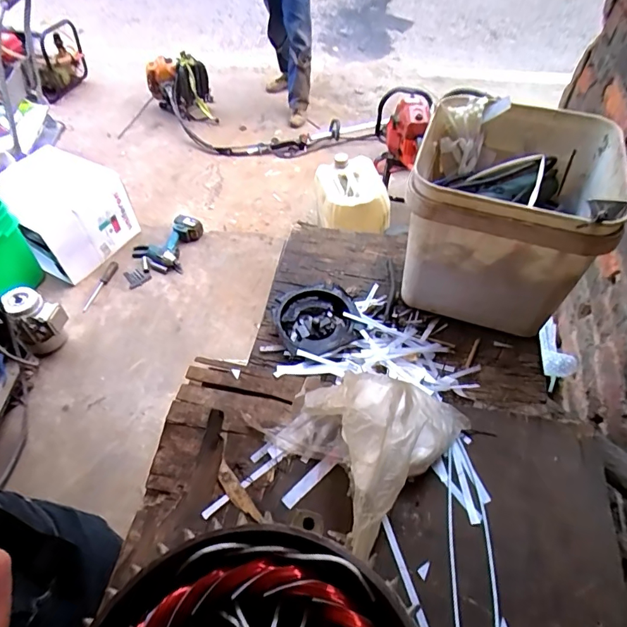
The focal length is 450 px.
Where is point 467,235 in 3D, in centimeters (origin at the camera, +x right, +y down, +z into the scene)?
(16.3, -8.3, 47.8)

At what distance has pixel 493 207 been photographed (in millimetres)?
444

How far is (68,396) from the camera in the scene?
57.09 inches

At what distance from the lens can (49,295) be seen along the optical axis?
1690 millimetres

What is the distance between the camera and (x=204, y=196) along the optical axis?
2.394m

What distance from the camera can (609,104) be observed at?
0.999 m

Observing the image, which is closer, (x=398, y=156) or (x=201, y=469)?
(x=201, y=469)

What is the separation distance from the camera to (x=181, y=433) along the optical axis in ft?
1.588

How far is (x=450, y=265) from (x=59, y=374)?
4.662 ft

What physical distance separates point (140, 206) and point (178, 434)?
2188mm

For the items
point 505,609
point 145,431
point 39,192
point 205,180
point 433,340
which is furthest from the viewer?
point 205,180

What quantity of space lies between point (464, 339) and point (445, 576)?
0.280 metres

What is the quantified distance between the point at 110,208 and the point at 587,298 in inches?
65.50

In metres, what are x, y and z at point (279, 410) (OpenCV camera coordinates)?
(-0.039, 0.111, 0.514)

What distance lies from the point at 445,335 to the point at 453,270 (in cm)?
10.0

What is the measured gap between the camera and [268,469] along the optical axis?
479 mm

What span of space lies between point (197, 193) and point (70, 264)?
2.795 ft

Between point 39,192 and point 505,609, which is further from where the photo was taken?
point 39,192

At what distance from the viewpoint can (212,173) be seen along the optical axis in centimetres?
266.0

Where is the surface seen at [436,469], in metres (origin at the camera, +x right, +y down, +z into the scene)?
(0.131, 0.166, 0.477)

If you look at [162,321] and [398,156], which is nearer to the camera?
[162,321]

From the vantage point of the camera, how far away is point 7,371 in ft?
4.672

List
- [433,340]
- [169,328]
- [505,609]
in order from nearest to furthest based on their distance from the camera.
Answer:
[505,609] < [433,340] < [169,328]
